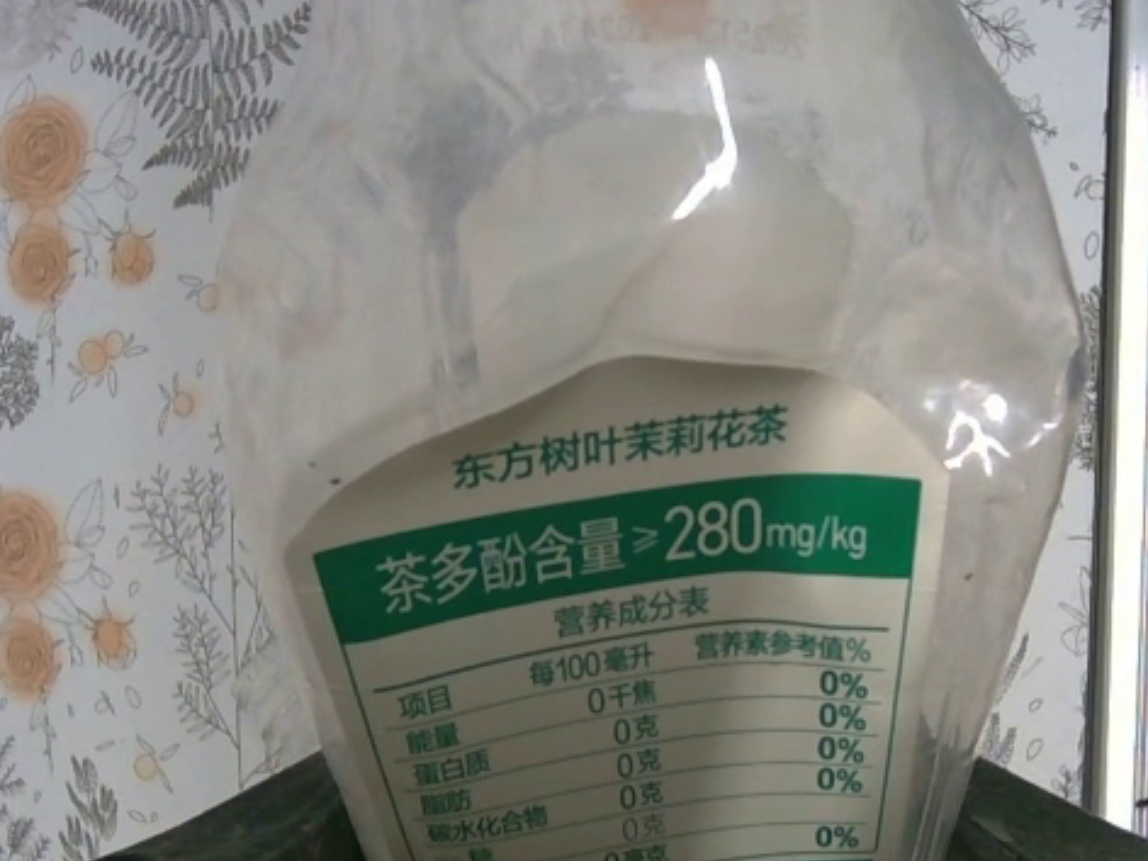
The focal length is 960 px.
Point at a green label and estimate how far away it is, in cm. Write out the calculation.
Position in the image: (823, 526)
Edges: (322, 587), (919, 516)
Apparent size = sqrt((919 - 322)^2 + (587 - 516)^2) = 601 px
True size: about 4.1 cm
Depth = focal length * true size / apparent size = 960 * 4.1 / 601 = 6.5 cm
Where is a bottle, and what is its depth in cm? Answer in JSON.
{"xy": [592, 757], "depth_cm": 7.2}
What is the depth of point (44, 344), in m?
0.35
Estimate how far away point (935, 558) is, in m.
0.07
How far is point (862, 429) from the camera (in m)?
0.06
